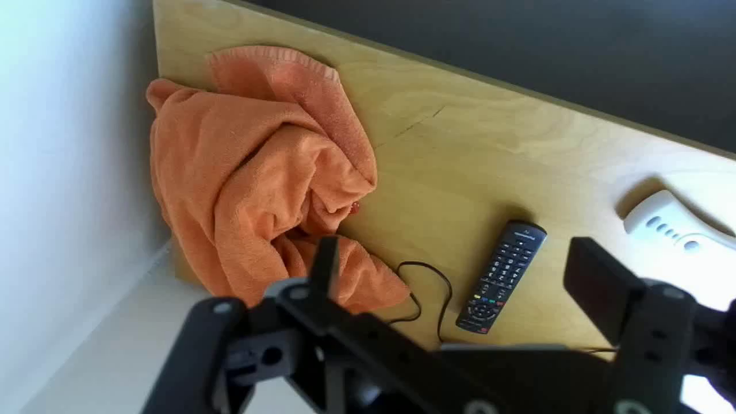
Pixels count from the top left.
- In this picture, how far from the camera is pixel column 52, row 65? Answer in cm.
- Approximately 43.2 cm
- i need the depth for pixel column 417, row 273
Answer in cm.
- Approximately 62.6 cm
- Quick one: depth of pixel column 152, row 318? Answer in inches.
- Approximately 26.9 in
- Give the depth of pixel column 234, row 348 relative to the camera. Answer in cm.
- Approximately 10.0 cm
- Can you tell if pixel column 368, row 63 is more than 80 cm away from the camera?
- Nope
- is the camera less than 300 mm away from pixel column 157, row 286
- Nope
